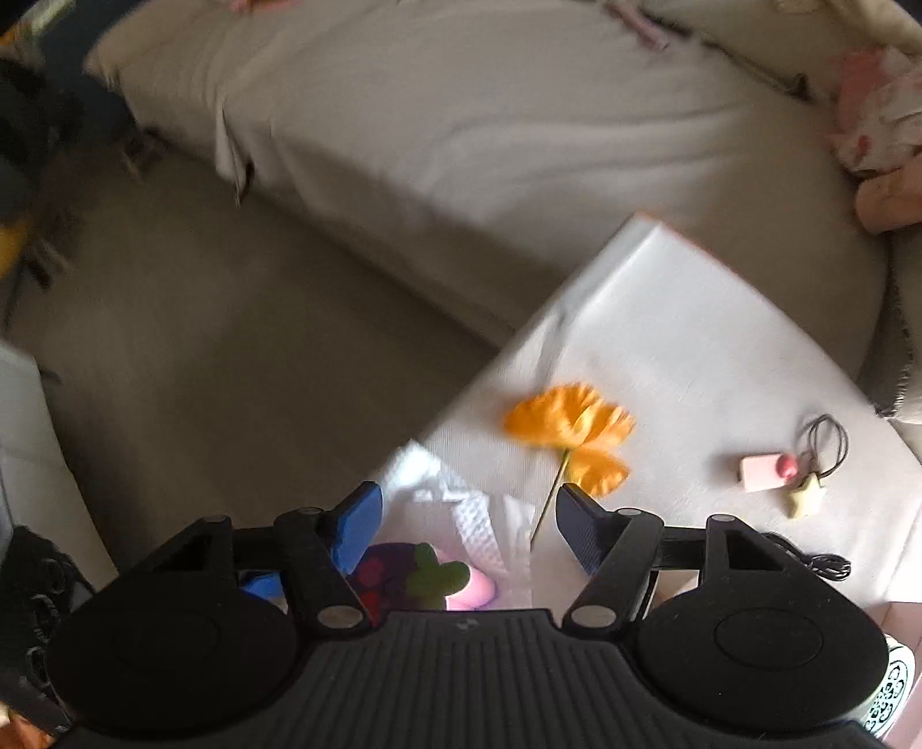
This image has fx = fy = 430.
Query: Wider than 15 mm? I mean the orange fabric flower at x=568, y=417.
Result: Yep
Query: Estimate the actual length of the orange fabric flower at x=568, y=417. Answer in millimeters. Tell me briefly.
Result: The estimated length of the orange fabric flower at x=568, y=417 is 75 mm.
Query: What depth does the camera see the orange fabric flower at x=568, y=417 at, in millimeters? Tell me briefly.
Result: The orange fabric flower at x=568, y=417 is at a depth of 239 mm.
